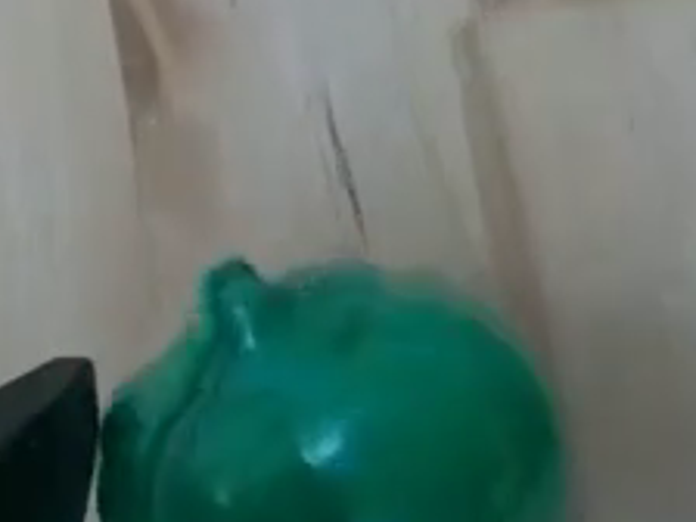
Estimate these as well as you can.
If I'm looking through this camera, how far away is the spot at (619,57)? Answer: 11.8 centimetres from the camera.
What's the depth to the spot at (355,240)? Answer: 11.8 centimetres or so.
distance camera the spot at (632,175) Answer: I'd estimate 11.9 centimetres.
